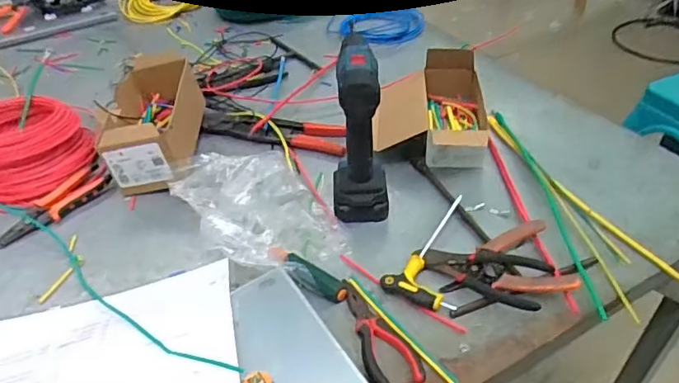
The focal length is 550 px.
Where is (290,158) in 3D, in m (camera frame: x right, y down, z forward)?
(-0.075, -0.050, 0.833)

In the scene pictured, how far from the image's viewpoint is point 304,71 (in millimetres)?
1042

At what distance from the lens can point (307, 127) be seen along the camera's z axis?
87.1cm

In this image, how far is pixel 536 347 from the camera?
22.38 inches

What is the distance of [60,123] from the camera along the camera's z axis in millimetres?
834

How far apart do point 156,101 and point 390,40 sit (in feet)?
1.58

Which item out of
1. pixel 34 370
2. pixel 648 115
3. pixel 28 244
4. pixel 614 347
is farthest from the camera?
pixel 648 115

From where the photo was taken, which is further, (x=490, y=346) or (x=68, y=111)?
(x=68, y=111)

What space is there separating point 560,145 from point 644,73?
1354 millimetres

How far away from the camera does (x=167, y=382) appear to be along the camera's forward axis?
19.84 inches

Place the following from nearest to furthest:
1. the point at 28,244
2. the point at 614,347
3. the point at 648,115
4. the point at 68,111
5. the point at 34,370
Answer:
1. the point at 34,370
2. the point at 28,244
3. the point at 68,111
4. the point at 614,347
5. the point at 648,115

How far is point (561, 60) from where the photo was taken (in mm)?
2212

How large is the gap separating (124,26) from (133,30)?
0.03 m

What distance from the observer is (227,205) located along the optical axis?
710 mm

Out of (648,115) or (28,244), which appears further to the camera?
(648,115)

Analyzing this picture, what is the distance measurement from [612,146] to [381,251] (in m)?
0.41

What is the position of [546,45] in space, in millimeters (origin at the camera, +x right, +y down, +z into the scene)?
(857, -602, 2262)

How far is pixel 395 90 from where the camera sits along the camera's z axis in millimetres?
883

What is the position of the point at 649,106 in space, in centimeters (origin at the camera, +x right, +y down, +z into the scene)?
(78.6, -21.4, 138.6)

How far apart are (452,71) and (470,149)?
189 mm

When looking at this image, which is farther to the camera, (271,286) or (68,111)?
(68,111)

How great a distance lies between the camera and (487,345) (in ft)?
1.87

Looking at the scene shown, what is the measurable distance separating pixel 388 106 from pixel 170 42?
0.57 metres
